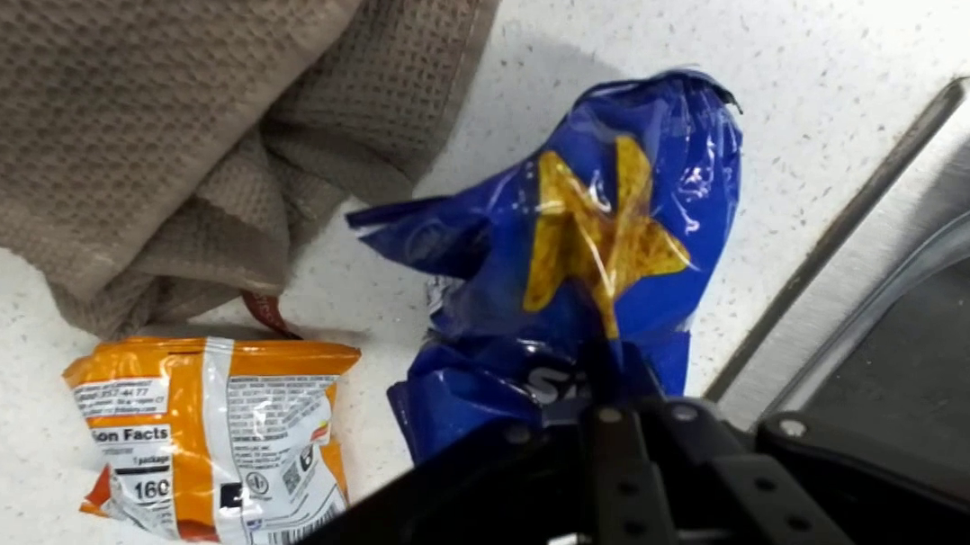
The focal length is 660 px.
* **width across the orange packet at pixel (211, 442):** 10.0 cm.
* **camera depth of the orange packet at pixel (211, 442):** 25.9 cm.
